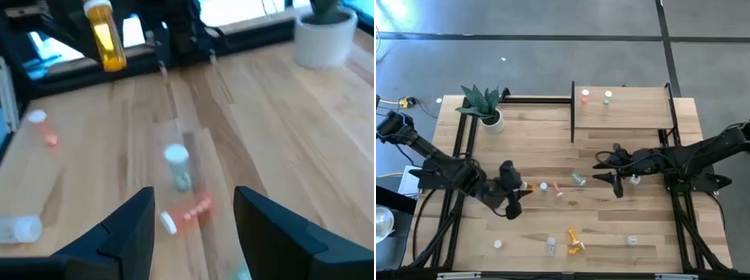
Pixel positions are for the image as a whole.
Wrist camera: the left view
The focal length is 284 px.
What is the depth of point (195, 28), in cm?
58.6
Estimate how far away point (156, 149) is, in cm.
43.9
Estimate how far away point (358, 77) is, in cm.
47.2
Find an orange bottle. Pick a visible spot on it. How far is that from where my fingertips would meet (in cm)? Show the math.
Where the fingertips would meet: pixel (199, 198), depth ≈ 10.9 cm
Orange bottle: pixel (105, 34), depth ≈ 27.2 cm
Ahead = object depth − fingertip depth = 27.2 − 10.9 = 16.3 cm
Right of the fingertips ≈ -7.5 cm
Down from the fingertips ≈ -13.0 cm
Total distance = √(ahead² + right² + down²) = √(16.3² + (-7.5)² + (-13.0)²) = 22.2 cm
